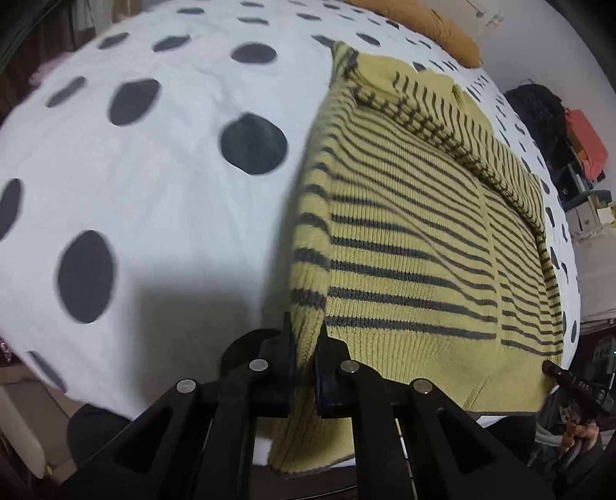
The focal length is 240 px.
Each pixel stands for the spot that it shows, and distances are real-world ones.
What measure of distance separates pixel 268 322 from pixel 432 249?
15.9 centimetres

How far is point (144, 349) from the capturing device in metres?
0.13

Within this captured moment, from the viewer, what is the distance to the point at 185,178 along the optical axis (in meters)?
0.16

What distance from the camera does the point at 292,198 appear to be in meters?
0.18

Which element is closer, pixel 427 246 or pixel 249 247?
pixel 249 247

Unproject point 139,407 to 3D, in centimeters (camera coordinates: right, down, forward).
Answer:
(-11.6, 10.5, 11.1)

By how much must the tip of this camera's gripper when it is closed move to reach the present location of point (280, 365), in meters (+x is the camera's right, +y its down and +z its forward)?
(-0.008, 0.004, -0.050)

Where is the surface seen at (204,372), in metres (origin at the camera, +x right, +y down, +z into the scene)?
(-0.066, 0.075, 0.134)

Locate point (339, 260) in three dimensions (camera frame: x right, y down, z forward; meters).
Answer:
(0.025, 0.002, 0.170)

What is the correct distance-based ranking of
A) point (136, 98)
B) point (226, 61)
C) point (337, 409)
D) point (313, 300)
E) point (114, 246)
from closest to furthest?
1. point (337, 409)
2. point (313, 300)
3. point (114, 246)
4. point (136, 98)
5. point (226, 61)

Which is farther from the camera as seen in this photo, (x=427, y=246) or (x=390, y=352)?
(x=427, y=246)

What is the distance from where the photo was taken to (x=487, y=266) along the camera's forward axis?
0.23 meters

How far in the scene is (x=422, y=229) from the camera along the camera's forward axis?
20.8cm

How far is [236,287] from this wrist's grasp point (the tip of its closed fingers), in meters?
0.05

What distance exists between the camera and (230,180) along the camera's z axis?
0.572 feet

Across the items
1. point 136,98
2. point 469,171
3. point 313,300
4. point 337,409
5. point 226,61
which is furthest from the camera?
point 469,171

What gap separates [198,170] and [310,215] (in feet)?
0.34

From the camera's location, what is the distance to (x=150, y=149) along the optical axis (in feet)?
0.53

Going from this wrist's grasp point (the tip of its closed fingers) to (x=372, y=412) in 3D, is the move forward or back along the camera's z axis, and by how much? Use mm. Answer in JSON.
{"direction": "back", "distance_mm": 77}

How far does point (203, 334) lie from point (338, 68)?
1.150 ft

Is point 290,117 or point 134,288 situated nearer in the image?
point 134,288

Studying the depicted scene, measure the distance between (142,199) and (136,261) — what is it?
0.162 ft

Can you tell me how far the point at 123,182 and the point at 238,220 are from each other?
0.11m

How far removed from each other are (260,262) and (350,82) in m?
0.24

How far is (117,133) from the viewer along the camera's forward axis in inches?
5.99

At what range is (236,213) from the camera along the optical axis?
169mm

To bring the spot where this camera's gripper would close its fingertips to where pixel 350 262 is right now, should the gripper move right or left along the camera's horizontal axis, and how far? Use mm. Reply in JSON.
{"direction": "right", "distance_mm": 34}
